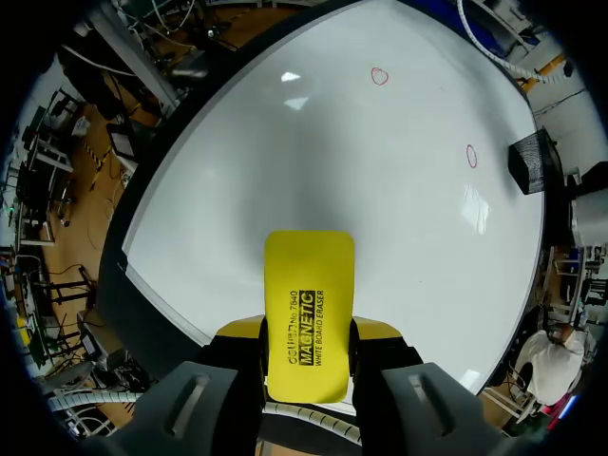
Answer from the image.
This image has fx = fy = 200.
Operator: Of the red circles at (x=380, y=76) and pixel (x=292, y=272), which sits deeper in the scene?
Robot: the red circles at (x=380, y=76)
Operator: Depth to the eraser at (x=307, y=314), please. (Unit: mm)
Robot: 90 mm
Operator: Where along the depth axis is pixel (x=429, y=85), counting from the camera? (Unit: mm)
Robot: 194 mm
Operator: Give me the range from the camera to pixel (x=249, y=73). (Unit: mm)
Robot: 187 mm
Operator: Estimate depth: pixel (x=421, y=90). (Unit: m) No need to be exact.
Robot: 0.19 m
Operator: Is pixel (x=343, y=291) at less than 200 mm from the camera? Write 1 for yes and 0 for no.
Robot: 1
